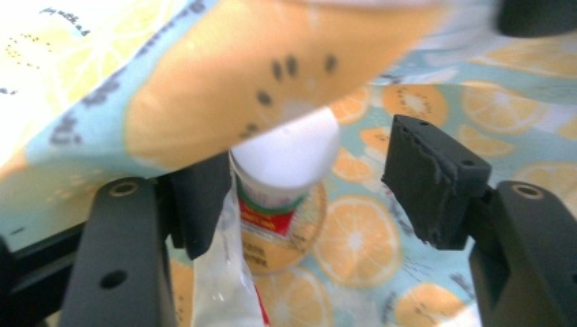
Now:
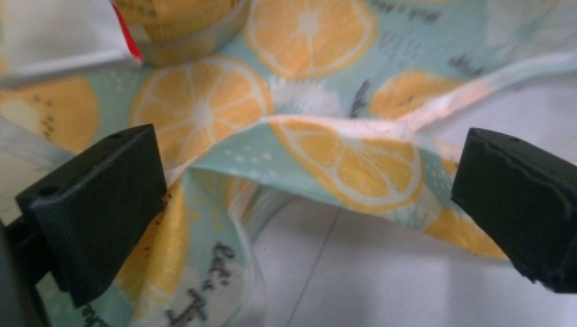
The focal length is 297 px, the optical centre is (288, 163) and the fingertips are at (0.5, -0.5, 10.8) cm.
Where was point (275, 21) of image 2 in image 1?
[333, 238]
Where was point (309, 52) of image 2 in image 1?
[355, 262]
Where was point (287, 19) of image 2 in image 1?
[341, 239]
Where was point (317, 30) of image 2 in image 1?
[361, 245]
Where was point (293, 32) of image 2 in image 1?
[344, 247]
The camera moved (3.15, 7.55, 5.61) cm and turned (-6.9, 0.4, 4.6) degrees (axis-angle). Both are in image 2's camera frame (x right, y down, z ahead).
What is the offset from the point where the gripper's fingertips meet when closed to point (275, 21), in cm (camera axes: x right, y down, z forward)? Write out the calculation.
Match in image 1: (333, 238)
Lens distortion: small
Corrected for the turn = (333, 238) rotated by (6.9, -0.4, -4.6) degrees = (334, 197)
Disparity in y = 197 - 21 = 176 px
Pixels from centre = 197 - 163 = 34 px
Depth = (focal length * move down - pixels from centre * move ahead) / disparity = (297 * 7.55 - 34 * 5.61) / 176 = (2242.35 - 190.74) / 176 = 2051.61 / 176 = 11.7 cm
Right of the camera = (x - centre x) * depth / focal length = (275 - 288) * 11.7 / 297 = -0.5 cm
Down from the camera = (y - centre y) * depth / focal length = (21 - 163) * 11.7 / 297 = -5.6 cm
From the fingertips = (right, down, depth) - fingertips = (-0.5, -5.6, 11.7) - (0.5, -0.5, 10.8) = (-1.0, -5.1, 0.9) cm
Between the fingers? no
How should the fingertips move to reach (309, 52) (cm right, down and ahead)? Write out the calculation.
Match in image 1: (355, 262)
Lens distortion: small
Corrected for the turn = (355, 262) rotated by (6.9, -0.4, -4.6) degrees = (357, 218)
Disparity in y = 218 - 52 = 166 px
Pixels from centre = 218 - 163 = 55 px
Depth = (focal length * move down - pixels from centre * move ahead) / disparity = (297 * 7.55 - 55 * 5.61) / 166 = (2242.35 - 308.55) / 166 = 1933.8 / 166 = 11.6 cm
Right of the camera = (x - centre x) * depth / focal length = (309 - 288) * 11.6 / 297 = 0.8 cm
Down from the camera = (y - centre y) * depth / focal length = (52 - 163) * 11.6 / 297 = -4.3 cm
From the fingertips = (right, down, depth) - fingertips = (0.8, -4.3, 11.6) - (0.5, -0.5, 10.8) = (0.3, -3.8, 0.8) cm
Between the fingers? no
